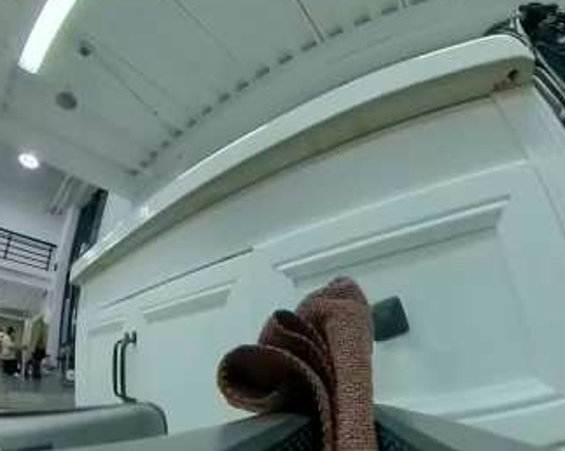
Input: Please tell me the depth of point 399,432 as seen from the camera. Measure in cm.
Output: around 6.0 cm
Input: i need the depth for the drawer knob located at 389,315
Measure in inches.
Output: around 7.0 in
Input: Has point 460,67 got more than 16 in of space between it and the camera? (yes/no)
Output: no
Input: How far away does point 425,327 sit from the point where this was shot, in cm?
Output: around 17.3 cm
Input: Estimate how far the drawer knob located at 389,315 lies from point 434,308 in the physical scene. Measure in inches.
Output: around 1.5 in
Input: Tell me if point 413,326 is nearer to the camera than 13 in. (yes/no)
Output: yes
